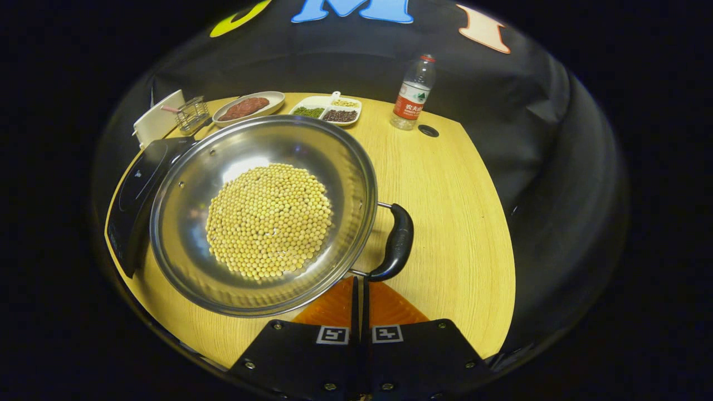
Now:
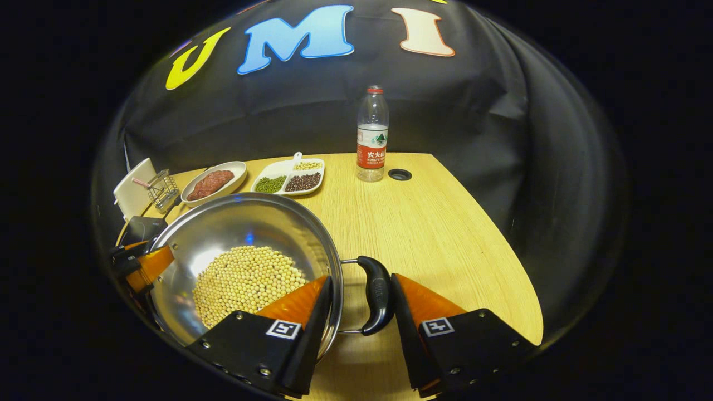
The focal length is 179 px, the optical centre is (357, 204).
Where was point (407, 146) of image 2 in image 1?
[441, 110]
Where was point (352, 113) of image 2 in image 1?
[400, 70]
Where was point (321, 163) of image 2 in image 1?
[358, 104]
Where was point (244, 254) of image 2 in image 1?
[280, 171]
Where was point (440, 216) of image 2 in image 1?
[456, 175]
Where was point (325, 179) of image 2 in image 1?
[361, 117]
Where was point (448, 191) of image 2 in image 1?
[467, 158]
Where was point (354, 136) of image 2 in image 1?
[397, 88]
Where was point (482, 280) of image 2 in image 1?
[477, 237]
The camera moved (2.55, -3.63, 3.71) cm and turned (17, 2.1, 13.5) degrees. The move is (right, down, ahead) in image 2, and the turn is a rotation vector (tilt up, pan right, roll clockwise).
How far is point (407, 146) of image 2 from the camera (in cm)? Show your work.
Same point in image 1: (441, 110)
Lens distortion: too large to triangulate
Depth ≈ 50.7 cm
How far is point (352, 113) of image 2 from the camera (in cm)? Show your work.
Same point in image 1: (400, 70)
Lens distortion: too large to triangulate
Depth ≈ 44.0 cm
